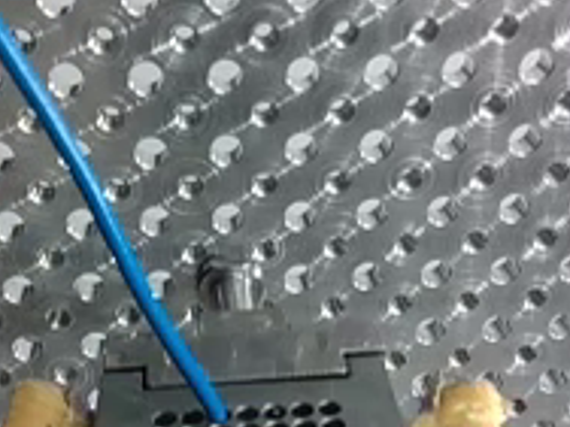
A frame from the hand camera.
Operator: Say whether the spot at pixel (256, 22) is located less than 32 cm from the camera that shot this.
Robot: Yes
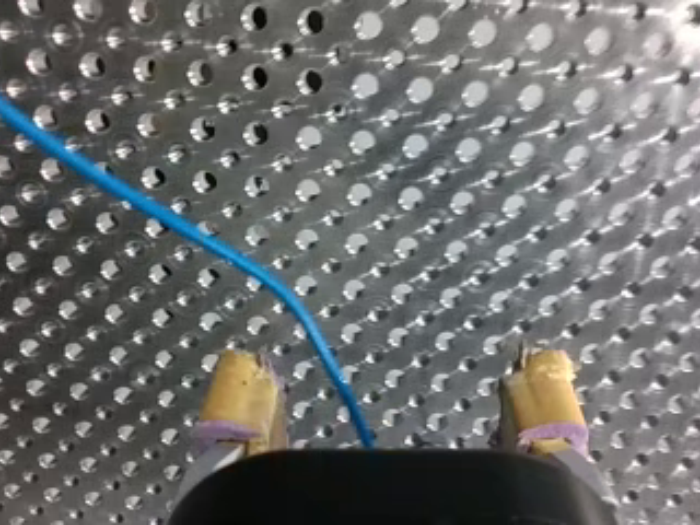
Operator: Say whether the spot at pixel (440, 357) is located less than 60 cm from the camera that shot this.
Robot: Yes
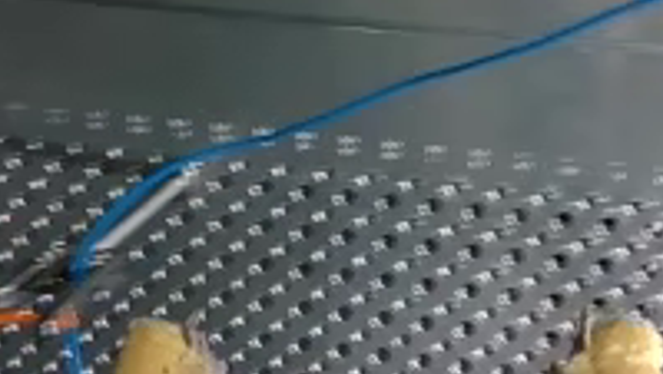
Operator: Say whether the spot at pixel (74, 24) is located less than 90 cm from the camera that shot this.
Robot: Yes
